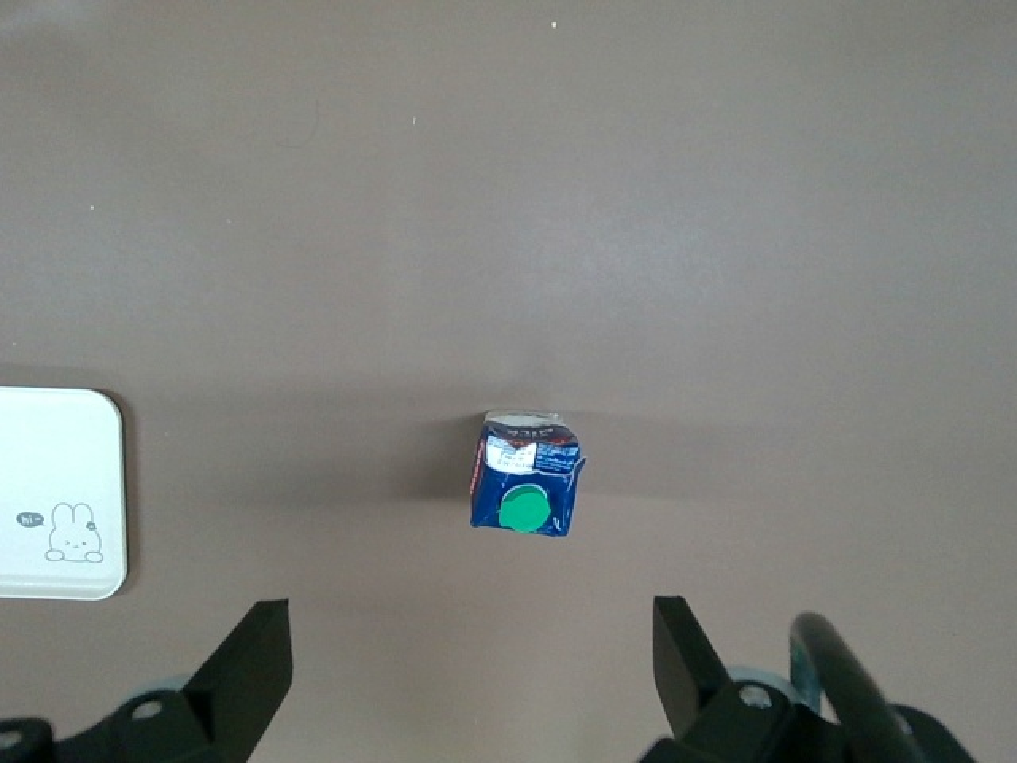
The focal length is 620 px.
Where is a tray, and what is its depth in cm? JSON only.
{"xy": [56, 493], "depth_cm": 62.7}
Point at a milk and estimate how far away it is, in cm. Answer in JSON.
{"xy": [526, 474], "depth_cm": 41.2}
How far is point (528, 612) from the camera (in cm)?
63.8
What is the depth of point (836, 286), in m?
0.59
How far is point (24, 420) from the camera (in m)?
0.62
